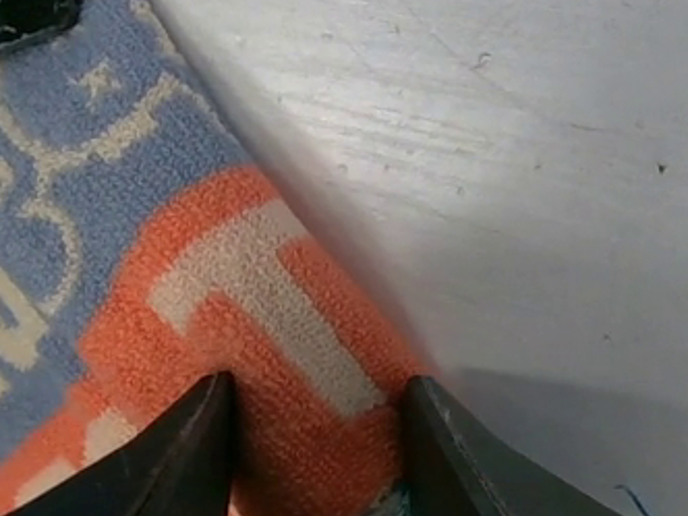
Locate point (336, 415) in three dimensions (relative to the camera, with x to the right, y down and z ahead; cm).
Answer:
(-0.1, 2.8, 14.4)

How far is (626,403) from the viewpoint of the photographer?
0.457 feet

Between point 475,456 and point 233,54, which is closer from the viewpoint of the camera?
point 475,456

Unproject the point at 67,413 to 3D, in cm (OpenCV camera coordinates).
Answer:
(-6.3, 3.6, 18.3)

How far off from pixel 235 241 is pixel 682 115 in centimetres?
7.5

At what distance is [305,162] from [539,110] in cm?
4.4

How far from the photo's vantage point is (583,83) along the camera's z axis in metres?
0.126

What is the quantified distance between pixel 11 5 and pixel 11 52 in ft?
0.043

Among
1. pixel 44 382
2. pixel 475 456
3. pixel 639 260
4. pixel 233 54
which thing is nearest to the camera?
pixel 475 456

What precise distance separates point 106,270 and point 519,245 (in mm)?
76

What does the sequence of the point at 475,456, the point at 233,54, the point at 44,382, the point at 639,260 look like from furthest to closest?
the point at 44,382 → the point at 233,54 → the point at 639,260 → the point at 475,456

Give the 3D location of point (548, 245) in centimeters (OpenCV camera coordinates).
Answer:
(3.4, -0.2, 13.7)

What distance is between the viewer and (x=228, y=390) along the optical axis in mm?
136

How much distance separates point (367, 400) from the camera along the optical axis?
145 mm

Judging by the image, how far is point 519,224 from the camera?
0.452 feet

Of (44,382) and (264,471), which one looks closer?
(264,471)

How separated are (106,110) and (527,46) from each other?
0.249 ft

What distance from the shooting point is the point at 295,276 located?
0.145 m

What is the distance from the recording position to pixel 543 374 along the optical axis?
0.145 meters

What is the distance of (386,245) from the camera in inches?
5.93

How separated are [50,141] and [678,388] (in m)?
0.121

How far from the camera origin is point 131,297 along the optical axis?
5.93 inches
